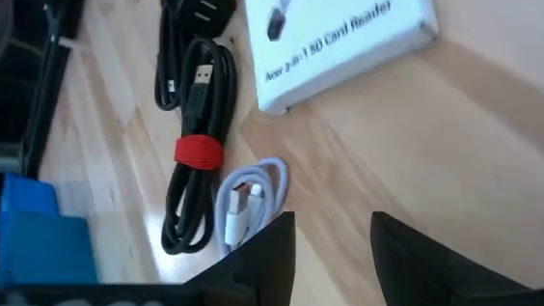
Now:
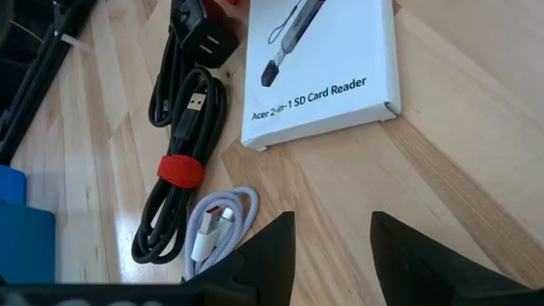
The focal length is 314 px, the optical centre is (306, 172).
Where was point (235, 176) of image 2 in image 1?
[258, 147]
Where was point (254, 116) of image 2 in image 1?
[267, 77]
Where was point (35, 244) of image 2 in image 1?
[73, 250]
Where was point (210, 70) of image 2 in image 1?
[212, 39]
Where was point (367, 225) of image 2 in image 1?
[420, 176]
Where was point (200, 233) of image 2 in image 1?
[229, 214]
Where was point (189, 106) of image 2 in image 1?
[196, 81]
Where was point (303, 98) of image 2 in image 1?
[319, 43]
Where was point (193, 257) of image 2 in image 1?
[226, 241]
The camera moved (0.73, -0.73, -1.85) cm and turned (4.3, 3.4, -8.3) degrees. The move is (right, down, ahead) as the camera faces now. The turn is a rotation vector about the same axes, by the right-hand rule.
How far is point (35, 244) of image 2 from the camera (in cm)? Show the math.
Same point in image 1: (73, 250)
Lens distortion: small
With the camera's turn undone = (73, 250) rotated by (-4.3, -3.4, 8.3) degrees = (27, 241)
Disparity in x = 27 - 35 = -8 px, too small to triangulate
Depth by eye ≈ 34.4 cm
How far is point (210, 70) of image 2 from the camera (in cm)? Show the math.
Same point in image 1: (212, 39)
Lens distortion: small
With the camera's turn undone = (212, 39) rotated by (-4.3, -3.4, 8.3) degrees = (213, 51)
Disparity in y = 51 - 70 = -19 px
Pixels from centre = 51 - 172 = -121 px
Depth = (focal length · move down - pixels from centre · move ahead) / disparity = (314 · (-0.73) - (-121) · (-1.85)) / (-19) = (-229.22 - 223.85) / (-19) = -453.07 / (-19) = 23.8 cm
